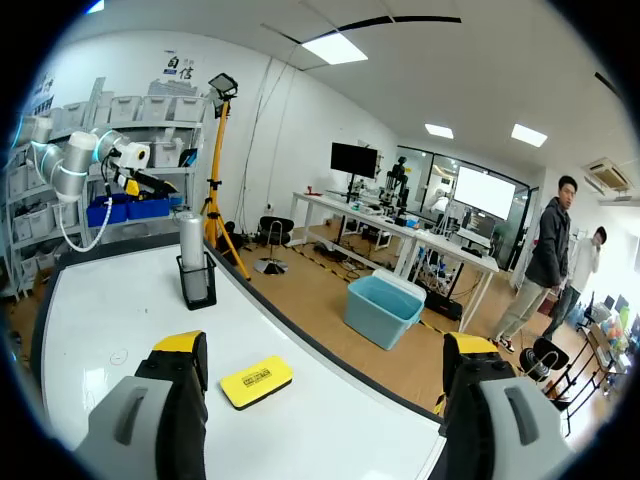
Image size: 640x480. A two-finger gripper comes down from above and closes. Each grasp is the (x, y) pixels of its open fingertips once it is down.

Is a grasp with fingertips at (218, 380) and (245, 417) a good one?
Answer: No

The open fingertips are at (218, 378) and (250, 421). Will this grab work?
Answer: No

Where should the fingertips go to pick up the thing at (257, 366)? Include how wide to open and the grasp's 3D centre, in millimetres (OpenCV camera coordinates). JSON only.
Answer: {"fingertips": [[246, 365], [279, 403]], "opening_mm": 86, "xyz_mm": [-97, 212, 261]}

